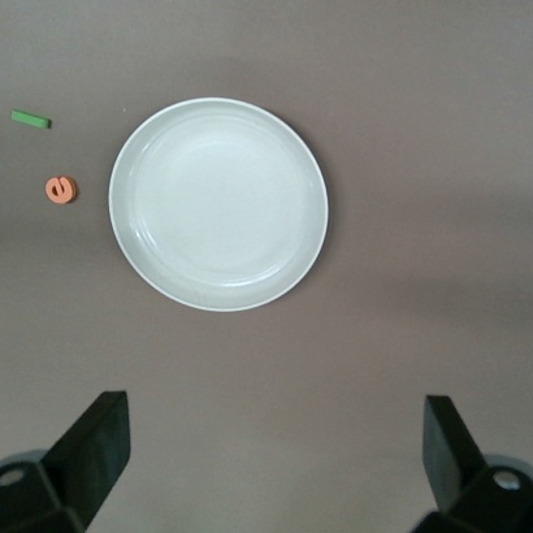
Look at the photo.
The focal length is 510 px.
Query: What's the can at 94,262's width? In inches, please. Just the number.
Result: Can't see any can.
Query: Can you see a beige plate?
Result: Yes.
